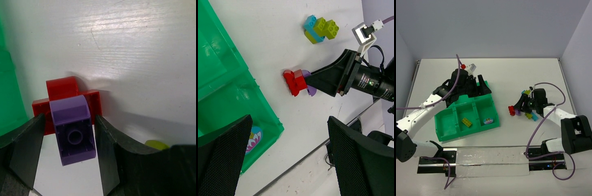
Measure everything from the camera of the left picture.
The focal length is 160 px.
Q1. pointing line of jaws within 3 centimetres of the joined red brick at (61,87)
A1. yes

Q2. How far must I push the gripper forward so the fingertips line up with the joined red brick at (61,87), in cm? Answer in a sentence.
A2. Projected onto the approach axis, the distance from the fingertips to the joined red brick at (61,87) comes to 3 centimetres.

